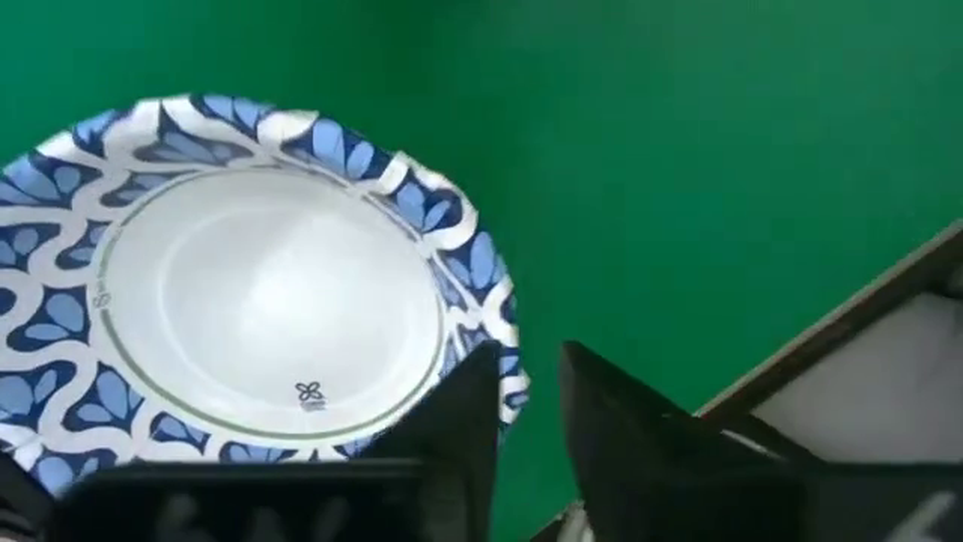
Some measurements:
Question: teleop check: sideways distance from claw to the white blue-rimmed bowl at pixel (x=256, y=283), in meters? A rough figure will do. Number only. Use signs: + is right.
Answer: -0.11

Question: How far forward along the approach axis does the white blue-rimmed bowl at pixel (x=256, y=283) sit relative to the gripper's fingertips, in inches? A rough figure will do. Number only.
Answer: 4

